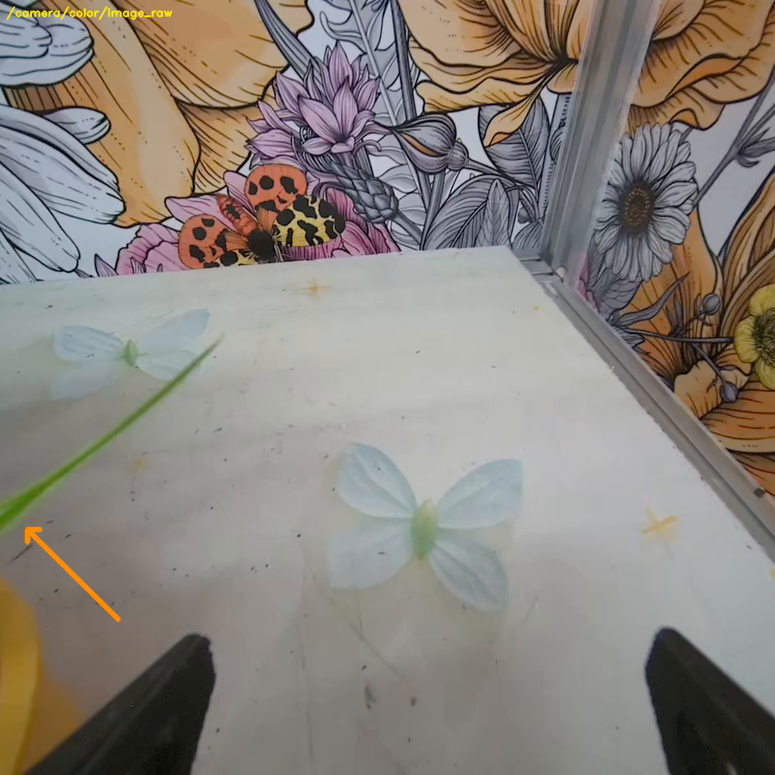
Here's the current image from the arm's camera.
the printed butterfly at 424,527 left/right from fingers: 0.2 centimeters left.
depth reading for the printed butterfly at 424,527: 22.2 centimeters.
